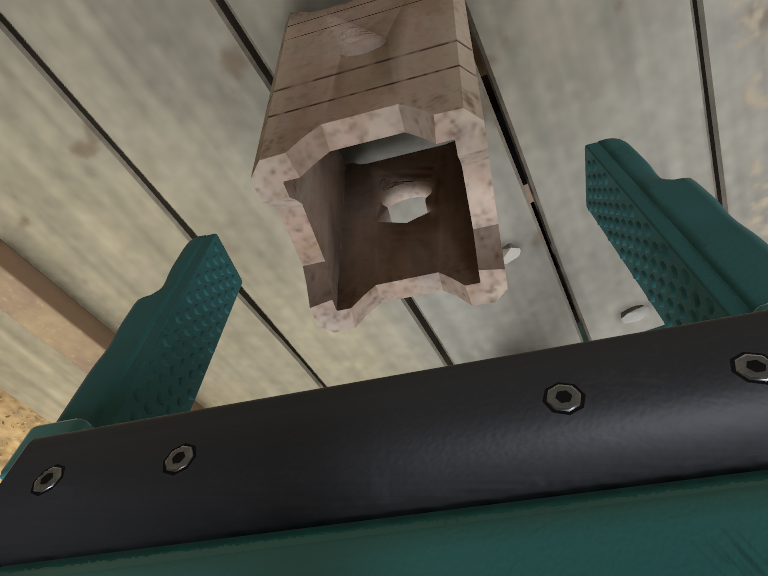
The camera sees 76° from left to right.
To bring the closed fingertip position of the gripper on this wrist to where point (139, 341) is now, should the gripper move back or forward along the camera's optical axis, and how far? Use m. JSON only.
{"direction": "back", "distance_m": 0.036}

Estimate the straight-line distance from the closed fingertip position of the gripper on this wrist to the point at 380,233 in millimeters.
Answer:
57

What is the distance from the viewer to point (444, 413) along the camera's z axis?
0.06 m

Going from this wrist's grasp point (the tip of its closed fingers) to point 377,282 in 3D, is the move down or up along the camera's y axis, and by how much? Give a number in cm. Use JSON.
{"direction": "down", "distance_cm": 1.9}

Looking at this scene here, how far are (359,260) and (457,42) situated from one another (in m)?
0.08

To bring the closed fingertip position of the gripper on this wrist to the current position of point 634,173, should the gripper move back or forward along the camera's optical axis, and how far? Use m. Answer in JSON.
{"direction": "back", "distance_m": 0.034}

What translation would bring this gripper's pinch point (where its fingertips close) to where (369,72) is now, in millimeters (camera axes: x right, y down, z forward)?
(-9, -49, 9)

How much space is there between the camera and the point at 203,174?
31.7cm

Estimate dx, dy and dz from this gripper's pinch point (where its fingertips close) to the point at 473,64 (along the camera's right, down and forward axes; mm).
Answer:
(24, -48, 2)

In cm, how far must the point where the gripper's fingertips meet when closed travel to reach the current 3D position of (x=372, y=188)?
11.0

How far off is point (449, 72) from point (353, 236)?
0.09 m

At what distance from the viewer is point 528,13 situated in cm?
26.0

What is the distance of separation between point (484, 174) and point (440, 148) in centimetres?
14.3

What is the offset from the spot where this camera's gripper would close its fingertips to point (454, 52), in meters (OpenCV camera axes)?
(0.018, -0.052, 0.002)

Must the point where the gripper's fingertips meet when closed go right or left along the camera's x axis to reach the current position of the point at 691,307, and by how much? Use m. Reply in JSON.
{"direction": "right", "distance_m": 0.052}

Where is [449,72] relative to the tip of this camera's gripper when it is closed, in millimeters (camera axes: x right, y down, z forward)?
(15, -41, -9)

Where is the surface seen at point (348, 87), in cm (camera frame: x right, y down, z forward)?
(-1.1, -6.3, 15.5)

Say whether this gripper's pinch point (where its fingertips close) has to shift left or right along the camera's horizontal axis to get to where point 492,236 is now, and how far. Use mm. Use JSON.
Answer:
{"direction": "right", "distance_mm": 31}

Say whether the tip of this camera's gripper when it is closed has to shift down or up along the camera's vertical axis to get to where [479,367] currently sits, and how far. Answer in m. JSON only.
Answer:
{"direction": "down", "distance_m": 0.031}

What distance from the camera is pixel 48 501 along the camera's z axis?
6.7 centimetres
